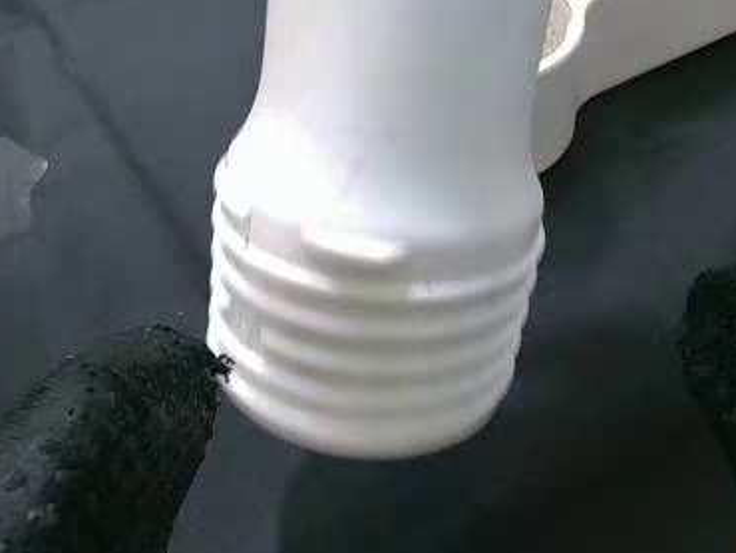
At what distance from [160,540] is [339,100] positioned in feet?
0.170

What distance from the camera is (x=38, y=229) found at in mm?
238

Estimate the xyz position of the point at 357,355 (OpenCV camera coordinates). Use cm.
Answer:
(-0.1, 0.9, 9.7)

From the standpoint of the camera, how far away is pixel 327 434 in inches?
3.97

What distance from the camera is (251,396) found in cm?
10.4

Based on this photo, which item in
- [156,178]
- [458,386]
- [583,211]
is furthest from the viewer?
[156,178]

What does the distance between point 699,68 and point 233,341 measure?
183 mm

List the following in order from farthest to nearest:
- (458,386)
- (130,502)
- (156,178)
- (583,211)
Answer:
(156,178), (583,211), (458,386), (130,502)

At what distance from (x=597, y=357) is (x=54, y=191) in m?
0.168

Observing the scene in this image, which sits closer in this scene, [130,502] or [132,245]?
[130,502]

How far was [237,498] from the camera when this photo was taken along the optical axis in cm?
16.9

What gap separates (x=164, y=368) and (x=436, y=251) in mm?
33

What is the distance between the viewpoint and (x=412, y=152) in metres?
0.094

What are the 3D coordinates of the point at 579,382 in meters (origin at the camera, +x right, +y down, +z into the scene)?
(0.047, 0.023, 0.176)

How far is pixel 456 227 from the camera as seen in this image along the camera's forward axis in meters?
0.095

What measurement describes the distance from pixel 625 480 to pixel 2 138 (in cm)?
22.2

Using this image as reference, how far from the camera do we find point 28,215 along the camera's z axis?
243mm

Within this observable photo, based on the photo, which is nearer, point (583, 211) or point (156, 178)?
point (583, 211)

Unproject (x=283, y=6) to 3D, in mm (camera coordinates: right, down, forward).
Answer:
(-10, -31, 94)

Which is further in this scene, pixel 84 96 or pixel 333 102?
pixel 84 96

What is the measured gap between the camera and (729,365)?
89 millimetres

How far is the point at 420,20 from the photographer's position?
0.086m

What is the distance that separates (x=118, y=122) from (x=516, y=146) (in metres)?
0.197
